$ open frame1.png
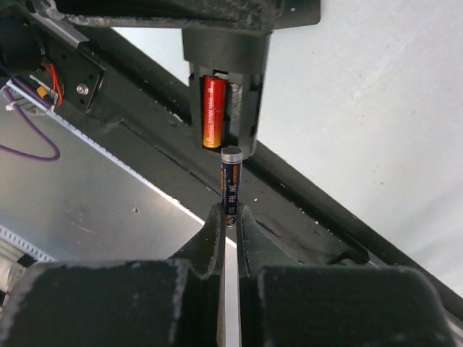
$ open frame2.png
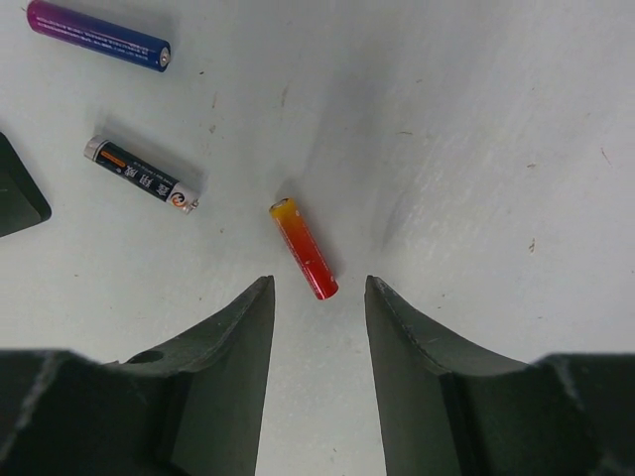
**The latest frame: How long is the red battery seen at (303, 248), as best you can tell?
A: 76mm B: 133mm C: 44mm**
C

